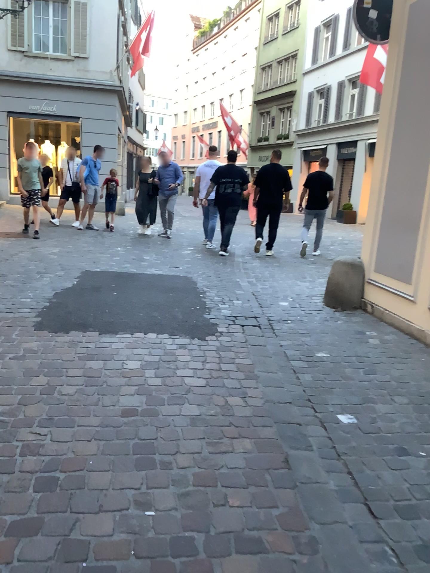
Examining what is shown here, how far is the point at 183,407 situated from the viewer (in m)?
2.51

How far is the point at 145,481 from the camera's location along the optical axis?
188 cm

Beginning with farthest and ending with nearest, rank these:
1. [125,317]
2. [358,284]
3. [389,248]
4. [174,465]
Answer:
[358,284] → [389,248] → [125,317] → [174,465]

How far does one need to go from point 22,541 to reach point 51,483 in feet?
0.98

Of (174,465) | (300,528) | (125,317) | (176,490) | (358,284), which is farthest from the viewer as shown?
(358,284)

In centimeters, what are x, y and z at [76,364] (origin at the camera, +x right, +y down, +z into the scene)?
(-84, 52, 293)

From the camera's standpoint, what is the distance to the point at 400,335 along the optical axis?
3.86 m

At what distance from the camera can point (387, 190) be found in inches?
165

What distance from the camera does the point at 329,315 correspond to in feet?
14.3

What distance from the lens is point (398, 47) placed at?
13.1 feet

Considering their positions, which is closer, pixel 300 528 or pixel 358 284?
pixel 300 528

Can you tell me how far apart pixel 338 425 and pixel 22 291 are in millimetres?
3247

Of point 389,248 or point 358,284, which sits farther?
point 358,284

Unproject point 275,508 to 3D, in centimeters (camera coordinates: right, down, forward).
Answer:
(23, 85, 179)

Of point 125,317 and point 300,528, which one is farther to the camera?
point 125,317

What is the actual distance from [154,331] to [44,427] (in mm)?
1531

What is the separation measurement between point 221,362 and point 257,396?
19.8 inches

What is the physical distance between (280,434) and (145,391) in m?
0.78

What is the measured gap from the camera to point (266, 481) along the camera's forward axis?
1953mm

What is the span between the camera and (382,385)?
294 cm

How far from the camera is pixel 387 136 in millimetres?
4152

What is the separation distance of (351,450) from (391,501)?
0.37 metres

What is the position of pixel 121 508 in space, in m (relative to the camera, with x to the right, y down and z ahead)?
(-0.34, 0.82, 1.72)
